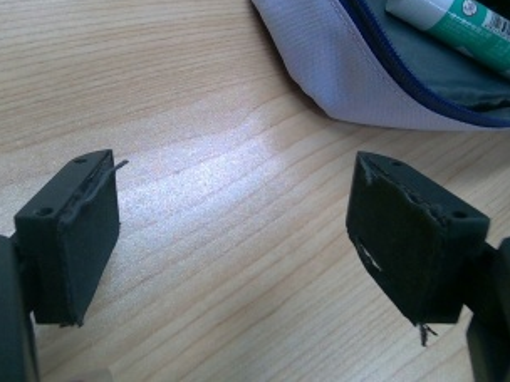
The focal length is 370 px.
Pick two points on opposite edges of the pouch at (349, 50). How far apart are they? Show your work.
Actual size ≈ 12.7 cm
Edge pixels: (254, 3), (507, 128)
Size in the image = √((507 - 254)² + (128 - 3)²) = 282 px
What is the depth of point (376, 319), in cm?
13.3
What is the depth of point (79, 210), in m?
0.074
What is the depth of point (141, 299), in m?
0.110
